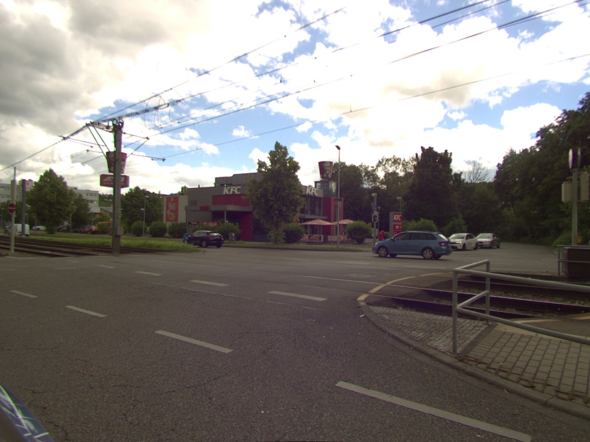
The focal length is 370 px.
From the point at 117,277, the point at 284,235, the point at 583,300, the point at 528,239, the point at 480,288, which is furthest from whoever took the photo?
the point at 528,239

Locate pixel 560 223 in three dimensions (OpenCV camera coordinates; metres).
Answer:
(27.65, 0.25, 37.73)

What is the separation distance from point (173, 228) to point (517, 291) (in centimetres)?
4756

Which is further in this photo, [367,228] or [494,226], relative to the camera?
[494,226]

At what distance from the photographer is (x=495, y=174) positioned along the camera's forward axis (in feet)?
233

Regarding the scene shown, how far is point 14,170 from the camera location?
22.3 meters

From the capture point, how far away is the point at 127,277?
11237 mm

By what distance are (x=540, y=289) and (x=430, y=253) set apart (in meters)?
9.93

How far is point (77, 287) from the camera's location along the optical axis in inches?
377

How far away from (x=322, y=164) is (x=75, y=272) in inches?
1893

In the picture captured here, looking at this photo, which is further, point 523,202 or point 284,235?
point 523,202

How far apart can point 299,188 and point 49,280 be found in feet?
83.8

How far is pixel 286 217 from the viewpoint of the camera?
3370 centimetres

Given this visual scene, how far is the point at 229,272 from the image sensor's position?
1207cm

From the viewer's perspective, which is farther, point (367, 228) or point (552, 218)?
point (552, 218)

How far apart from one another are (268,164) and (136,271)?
937 inches

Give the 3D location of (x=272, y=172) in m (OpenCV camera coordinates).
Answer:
(-2.01, -4.25, 33.28)

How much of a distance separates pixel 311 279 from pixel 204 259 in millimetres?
9323

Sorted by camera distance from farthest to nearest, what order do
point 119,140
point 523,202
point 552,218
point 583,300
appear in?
point 523,202
point 552,218
point 119,140
point 583,300

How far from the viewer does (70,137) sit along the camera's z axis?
22.6 meters

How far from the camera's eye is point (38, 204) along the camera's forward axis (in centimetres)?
6695

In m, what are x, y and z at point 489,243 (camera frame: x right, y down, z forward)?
(17.91, 2.01, 33.55)

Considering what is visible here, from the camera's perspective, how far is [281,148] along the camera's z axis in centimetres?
3425
